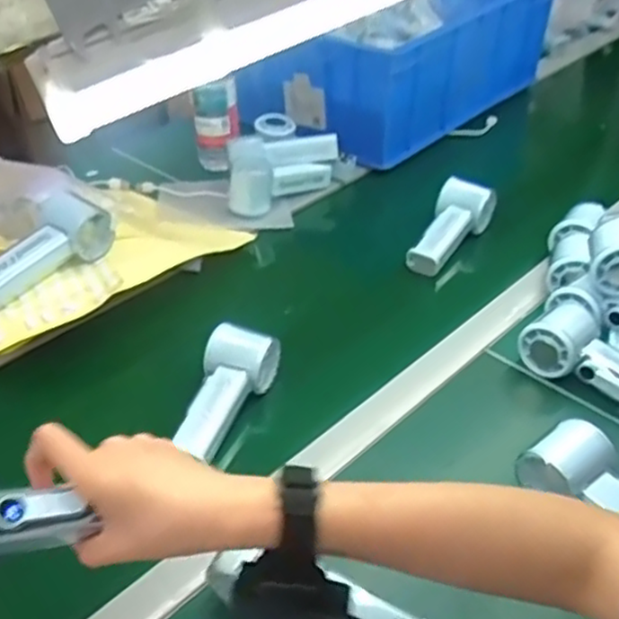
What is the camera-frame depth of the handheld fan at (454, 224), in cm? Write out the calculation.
Edges: (476, 183), (427, 276)
Real span parallel to the image plane ~ 12.4 cm
Span in pixels = sqrt((476 - 427)**2 + (276 - 183)**2) = 105 px
Focal length ~ 690 px
Distance from the camera = focal length * real span / span in pixels = 690 * 12.4 / 105 = 81.5 cm
